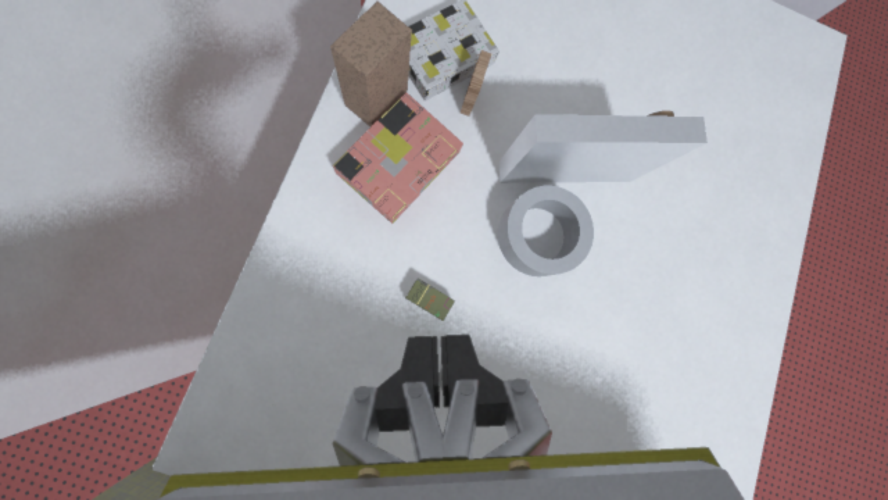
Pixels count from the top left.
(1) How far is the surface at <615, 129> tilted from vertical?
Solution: 90 degrees
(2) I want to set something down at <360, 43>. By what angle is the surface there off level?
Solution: 0 degrees
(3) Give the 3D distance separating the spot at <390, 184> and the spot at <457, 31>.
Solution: 233 millimeters
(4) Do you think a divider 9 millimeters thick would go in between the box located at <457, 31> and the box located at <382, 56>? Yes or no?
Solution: yes
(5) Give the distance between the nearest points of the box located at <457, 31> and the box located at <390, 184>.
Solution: 21 millimeters
